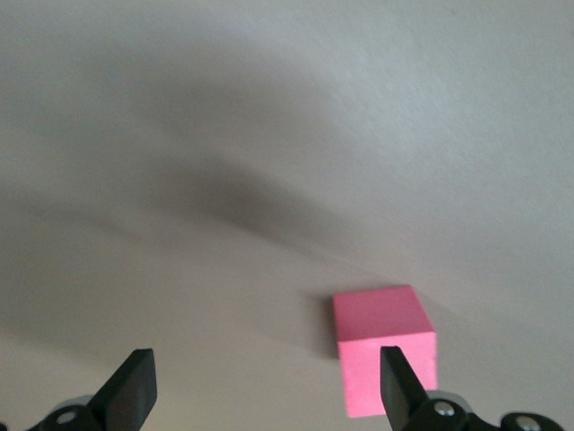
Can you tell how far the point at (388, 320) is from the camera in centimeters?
24.6
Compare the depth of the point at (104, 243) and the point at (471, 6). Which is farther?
point at (104, 243)
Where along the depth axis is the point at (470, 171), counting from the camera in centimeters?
25.2
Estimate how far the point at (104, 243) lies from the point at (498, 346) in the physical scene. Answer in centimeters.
31.0
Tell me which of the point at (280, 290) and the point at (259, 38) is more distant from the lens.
point at (280, 290)
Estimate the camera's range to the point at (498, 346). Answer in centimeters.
29.4
